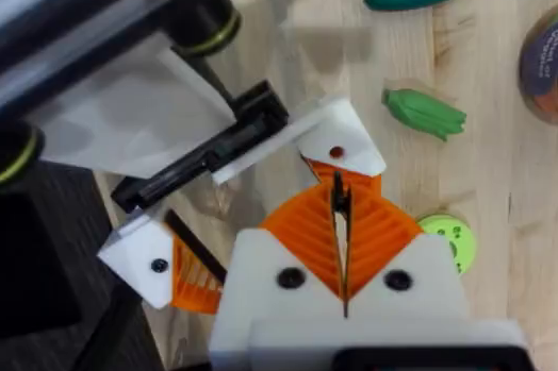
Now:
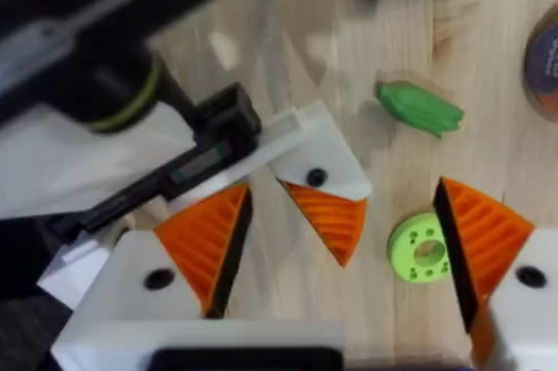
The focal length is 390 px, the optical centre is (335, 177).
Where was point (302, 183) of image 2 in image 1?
[325, 160]
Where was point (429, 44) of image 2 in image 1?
[431, 54]
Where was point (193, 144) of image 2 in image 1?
[234, 120]
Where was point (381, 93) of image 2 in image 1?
[389, 98]
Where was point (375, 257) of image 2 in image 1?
hidden
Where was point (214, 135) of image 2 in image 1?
[249, 109]
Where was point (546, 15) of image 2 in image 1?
[536, 26]
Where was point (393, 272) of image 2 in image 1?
hidden
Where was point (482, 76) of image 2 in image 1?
[481, 82]
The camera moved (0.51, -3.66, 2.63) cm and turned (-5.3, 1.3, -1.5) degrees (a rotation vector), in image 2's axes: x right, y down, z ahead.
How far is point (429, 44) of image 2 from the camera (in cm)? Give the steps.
Match in image 1: (431, 54)
Lens distortion: small
With the camera's turn undone = (431, 54) rotated by (5.3, -1.3, 1.5) degrees = (429, 16)
Disparity in y = 16 − 44 = -28 px
Pixels from centre = 16 − 177 = -161 px
Depth = (focal length × move down − pixels from centre × move ahead) / disparity = (390 × (-3.66) − (-161) × 2.63) / (-28) = (-1427.4 − (-423.43)) / (-28) = -1003.97 / (-28) = 35.9 cm
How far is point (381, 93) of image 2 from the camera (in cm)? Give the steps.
Match in image 1: (389, 98)
Lens distortion: small
With the camera's turn undone = (389, 98) rotated by (5.3, -1.3, 1.5) degrees = (384, 61)
Disparity in y = 61 − 93 = -32 px
Pixels from centre = 61 − 177 = -116 px
Depth = (focal length × move down − pixels from centre × move ahead) / disparity = (390 × (-3.66) − (-116) × 2.63) / (-32) = (-1427.4 − (-305.08)) / (-32) = -1122.32 / (-32) = 35.1 cm
